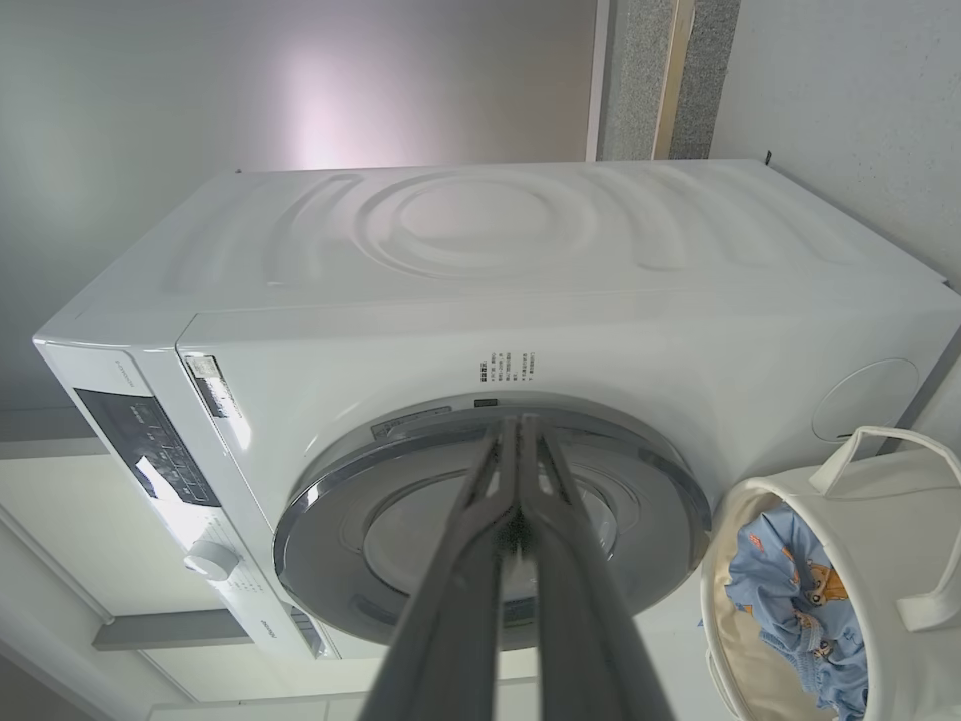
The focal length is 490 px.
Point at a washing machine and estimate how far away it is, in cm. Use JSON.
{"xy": [347, 311], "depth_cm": 41.3}
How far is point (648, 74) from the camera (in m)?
0.906
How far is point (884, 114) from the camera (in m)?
0.547
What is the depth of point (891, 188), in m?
0.546
